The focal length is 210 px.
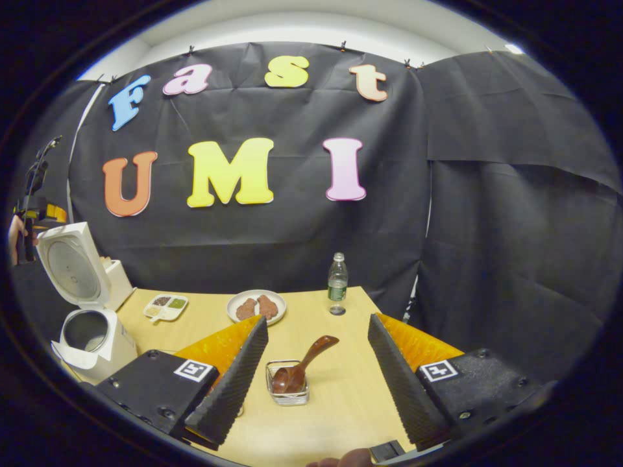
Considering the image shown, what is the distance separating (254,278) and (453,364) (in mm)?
861

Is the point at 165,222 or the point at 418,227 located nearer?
the point at 165,222

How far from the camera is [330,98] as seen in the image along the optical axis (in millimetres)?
796

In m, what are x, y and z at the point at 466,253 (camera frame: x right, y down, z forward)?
(0.656, 0.092, 0.707)

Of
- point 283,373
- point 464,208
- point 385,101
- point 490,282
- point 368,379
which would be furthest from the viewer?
point 385,101

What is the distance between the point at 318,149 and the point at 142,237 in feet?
2.895

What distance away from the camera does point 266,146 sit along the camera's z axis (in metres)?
0.794

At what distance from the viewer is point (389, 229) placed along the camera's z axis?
0.940 meters

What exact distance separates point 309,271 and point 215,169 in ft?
2.094

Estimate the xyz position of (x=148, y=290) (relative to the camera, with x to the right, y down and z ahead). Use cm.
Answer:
(-72.1, 27.8, 68.0)

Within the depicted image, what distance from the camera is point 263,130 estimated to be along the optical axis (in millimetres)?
779

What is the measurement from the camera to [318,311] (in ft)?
2.132

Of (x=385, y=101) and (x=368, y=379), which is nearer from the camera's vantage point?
(x=368, y=379)

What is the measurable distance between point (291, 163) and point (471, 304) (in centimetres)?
103.1

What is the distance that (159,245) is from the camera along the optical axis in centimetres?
72.0

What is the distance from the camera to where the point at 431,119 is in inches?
32.09

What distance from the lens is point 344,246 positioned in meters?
0.914

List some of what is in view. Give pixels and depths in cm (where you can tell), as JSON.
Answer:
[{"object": "wooden spoon", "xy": [302, 368], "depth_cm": 30.6}, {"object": "plate", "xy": [256, 307], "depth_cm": 65.5}, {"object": "rice cooker", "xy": [91, 337]}, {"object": "water bottle", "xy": [337, 283]}, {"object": "small divided dish", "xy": [165, 307], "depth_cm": 57.6}, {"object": "pale wooden table", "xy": [348, 389], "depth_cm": 32.9}]
